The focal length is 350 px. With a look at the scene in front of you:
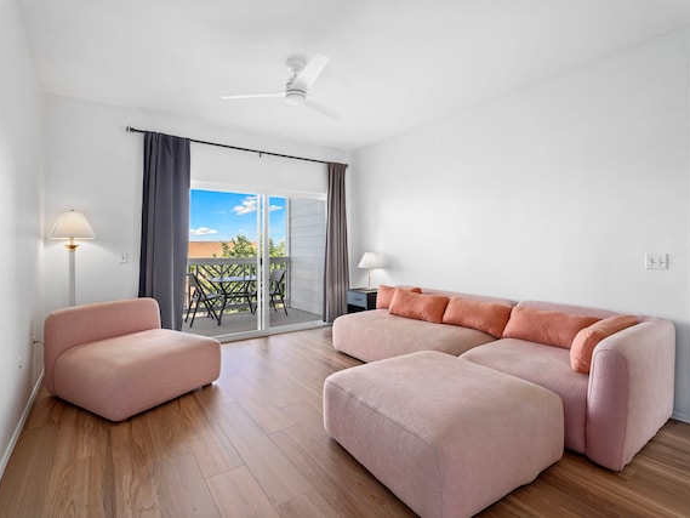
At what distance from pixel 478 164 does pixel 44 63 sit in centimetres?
409

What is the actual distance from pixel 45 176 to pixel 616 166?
200 inches

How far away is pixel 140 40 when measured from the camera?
2.59 metres

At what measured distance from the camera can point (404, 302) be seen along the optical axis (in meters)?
3.96

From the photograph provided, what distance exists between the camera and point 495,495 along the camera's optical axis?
1.63 meters

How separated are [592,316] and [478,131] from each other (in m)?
2.15

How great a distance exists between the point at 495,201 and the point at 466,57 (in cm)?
145

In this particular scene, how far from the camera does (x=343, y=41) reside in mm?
2618

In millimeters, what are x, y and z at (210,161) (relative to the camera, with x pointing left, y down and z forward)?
(1674, -1207, 4371)

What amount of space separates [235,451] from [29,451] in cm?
123

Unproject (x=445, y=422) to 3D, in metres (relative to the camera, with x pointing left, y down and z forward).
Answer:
(-0.45, 0.74, 1.58)

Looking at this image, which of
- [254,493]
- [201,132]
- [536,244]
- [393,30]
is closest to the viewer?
[254,493]

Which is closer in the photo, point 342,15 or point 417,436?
point 417,436

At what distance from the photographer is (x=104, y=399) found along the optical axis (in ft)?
7.99

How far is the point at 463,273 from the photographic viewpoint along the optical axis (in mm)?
3997

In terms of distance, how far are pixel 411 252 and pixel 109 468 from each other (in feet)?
12.1

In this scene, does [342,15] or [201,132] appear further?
[201,132]

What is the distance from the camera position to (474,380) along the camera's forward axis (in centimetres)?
201

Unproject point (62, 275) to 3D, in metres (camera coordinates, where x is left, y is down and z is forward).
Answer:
(2.81, 0.17, 3.50)

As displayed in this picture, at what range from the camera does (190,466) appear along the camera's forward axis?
1.97m

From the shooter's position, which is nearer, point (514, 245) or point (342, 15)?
point (342, 15)

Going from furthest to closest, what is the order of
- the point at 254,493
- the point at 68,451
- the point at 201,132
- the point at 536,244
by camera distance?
the point at 201,132
the point at 536,244
the point at 68,451
the point at 254,493

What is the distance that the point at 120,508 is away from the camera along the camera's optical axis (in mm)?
1638
